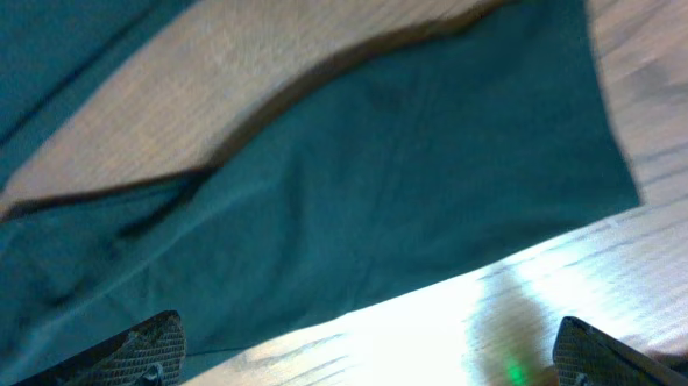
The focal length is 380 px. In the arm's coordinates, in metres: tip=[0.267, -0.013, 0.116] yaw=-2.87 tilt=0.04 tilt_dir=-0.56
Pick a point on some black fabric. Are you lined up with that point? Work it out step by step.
Black fabric: at (444, 158)
Going straight down, the gripper lands at: (376, 181)
Error right in the image ≈ 0.036 m
Error up in the image ≈ 0.015 m
Image right, in the arm's axes = (cos(yaw), sin(yaw)) = (cos(-2.87), sin(-2.87)) = (-0.963, -0.268)
Image up, in the arm's axes = (-sin(yaw), cos(yaw)) = (0.268, -0.963)
Move = error right × image right + error up × image up = 0.036 × (-0.963, -0.268) + 0.015 × (0.268, -0.963) = (-0.031, -0.024) m
Goal = tip + move = (0.267, -0.013) + (-0.031, -0.024) = (0.236, -0.037) m
Length of the move = √((-0.031)² + (-0.024)²) = 0.039 m
Lined up (within 0.02 m)? 0.039 ≥ 0.02, so no
